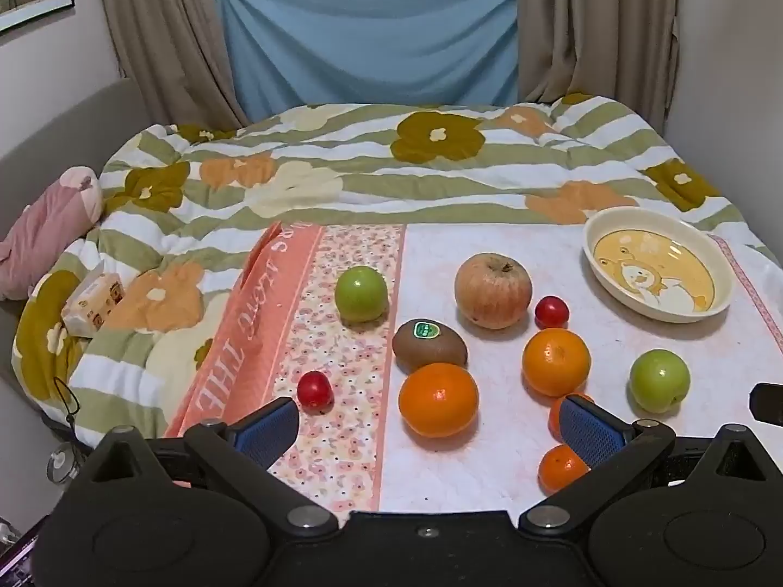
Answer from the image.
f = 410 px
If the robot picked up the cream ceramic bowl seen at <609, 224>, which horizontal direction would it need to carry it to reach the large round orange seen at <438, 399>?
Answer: left
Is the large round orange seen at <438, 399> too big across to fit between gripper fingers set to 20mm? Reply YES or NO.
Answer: YES
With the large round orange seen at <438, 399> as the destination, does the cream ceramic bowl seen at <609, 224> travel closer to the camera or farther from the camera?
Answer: closer
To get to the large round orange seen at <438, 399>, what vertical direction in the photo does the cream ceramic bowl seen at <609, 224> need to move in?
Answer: down
